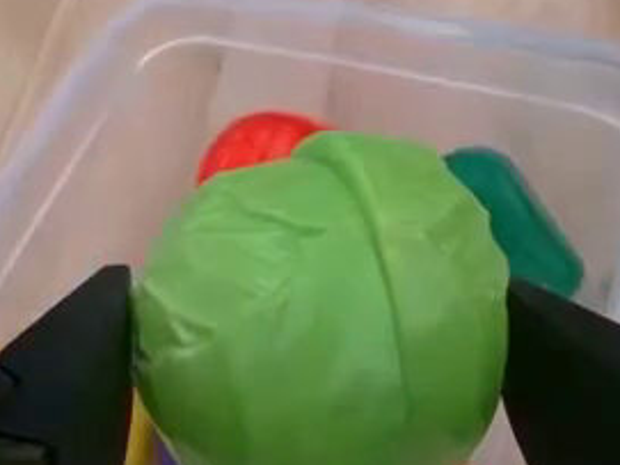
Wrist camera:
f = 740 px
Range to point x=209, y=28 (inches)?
Roughly 12.3in from the viewpoint.
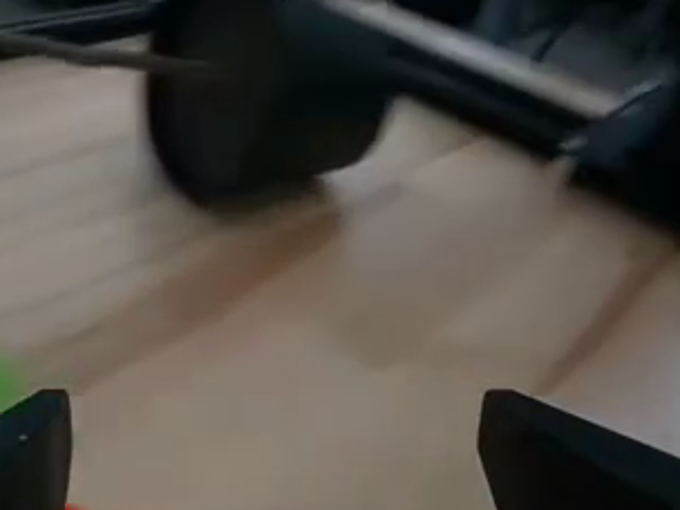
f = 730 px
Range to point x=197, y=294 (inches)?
Roughly 12.7in from the viewpoint.
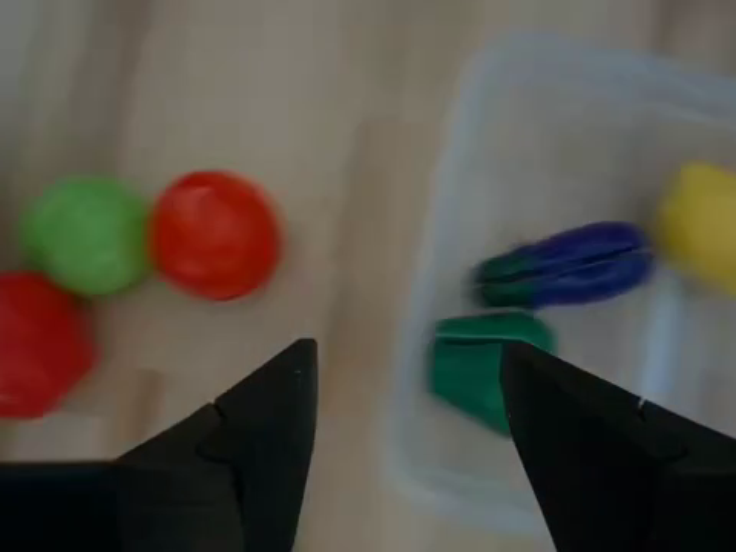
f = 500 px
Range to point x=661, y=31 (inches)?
Roughly 9.8in from the viewpoint.
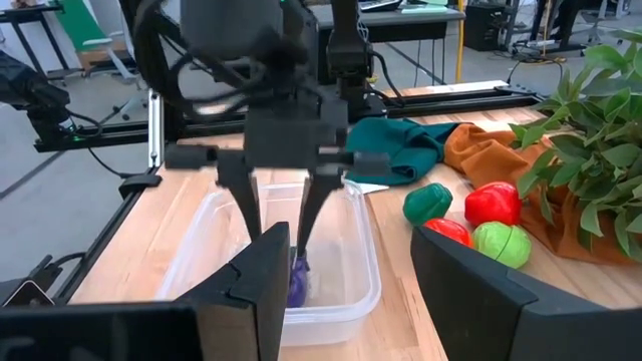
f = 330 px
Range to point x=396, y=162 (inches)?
Roughly 19.1in from the viewpoint.
